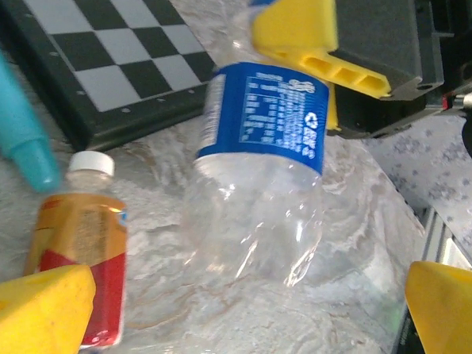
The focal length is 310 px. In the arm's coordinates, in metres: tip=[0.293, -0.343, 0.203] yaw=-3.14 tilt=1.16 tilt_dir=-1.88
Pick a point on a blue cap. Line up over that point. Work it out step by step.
Blue cap: pixel (32, 155)
Spot straight below the gripper: (123, 329)
Error right in the picture ≈ -0.082 m
Error up in the picture ≈ 0.107 m
Picture right, in the arm's axes = (cos(yaw), sin(yaw)) = (cos(-3.14), sin(-3.14)) = (-1.000, -0.002)
Picture up, in the arm's axes = (-sin(yaw), cos(yaw)) = (0.002, -1.000)
Move = error right · picture right + error up · picture up = -0.082 · (-1.000, -0.002) + 0.107 · (0.002, -1.000) = (0.082, -0.107) m
Target = tip + move = (0.293, -0.343) + (0.082, -0.107) = (0.375, -0.450) m
Length of the move = √(0.082² + (-0.107)²) = 0.135 m
Already lined up (within 0.02 m)? 0.135 ≥ 0.02, so no
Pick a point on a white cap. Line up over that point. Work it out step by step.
White cap: pixel (86, 159)
Spot straight below the gripper: (123, 329)
Error right in the picture ≈ -0.048 m
Error up in the picture ≈ 0.108 m
Picture right, in the arm's axes = (cos(yaw), sin(yaw)) = (cos(-3.14), sin(-3.14)) = (-1.000, -0.002)
Picture up, in the arm's axes = (-sin(yaw), cos(yaw)) = (0.002, -1.000)
Move = error right · picture right + error up · picture up = -0.048 · (-1.000, -0.002) + 0.108 · (0.002, -1.000) = (0.048, -0.108) m
Target = tip + move = (0.293, -0.343) + (0.048, -0.108) = (0.341, -0.451) m
Length of the move = √(0.048² + (-0.108)²) = 0.118 m
Already lined up (within 0.02 m)? 0.118 ≥ 0.02, so no
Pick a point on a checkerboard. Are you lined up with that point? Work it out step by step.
Checkerboard: pixel (118, 68)
Spot straight below the gripper: (123, 329)
Error right in the picture ≈ -0.050 m
Error up in the picture ≈ 0.207 m
Picture right, in the arm's axes = (cos(yaw), sin(yaw)) = (cos(-3.14), sin(-3.14)) = (-1.000, -0.002)
Picture up, in the arm's axes = (-sin(yaw), cos(yaw)) = (0.002, -1.000)
Move = error right · picture right + error up · picture up = -0.050 · (-1.000, -0.002) + 0.207 · (0.002, -1.000) = (0.050, -0.207) m
Target = tip + move = (0.293, -0.343) + (0.050, -0.207) = (0.343, -0.550) m
Length of the move = √(0.050² + (-0.207)²) = 0.213 m
Lined up (within 0.02 m)? 0.213 ≥ 0.02, so no
